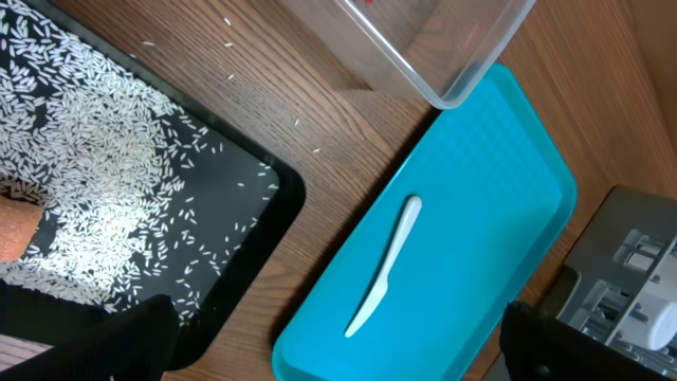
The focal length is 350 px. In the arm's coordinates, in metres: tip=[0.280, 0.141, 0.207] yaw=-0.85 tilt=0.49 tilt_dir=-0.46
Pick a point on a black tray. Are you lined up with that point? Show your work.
Black tray: pixel (43, 319)
Going straight down, the gripper lands at: (221, 168)
Gap right in the picture ≈ -0.129 m
Gap up in the picture ≈ -0.091 m
Picture right, in the arm's axes = (cos(yaw), sin(yaw)) = (cos(-0.85), sin(-0.85)) = (0.660, -0.751)
Picture up, in the arm's axes = (-sin(yaw), cos(yaw)) = (0.751, 0.660)
Move = gap right · picture right + gap up · picture up = -0.129 · (0.660, -0.751) + (-0.091) · (0.751, 0.660) = (-0.153, 0.037) m
Target = tip + move = (0.280, 0.141) + (-0.153, 0.037) = (0.127, 0.178) m
Length of the move = √((-0.153)² + 0.037²) = 0.157 m
Lined up (within 0.02 m)? 0.157 ≥ 0.02, so no
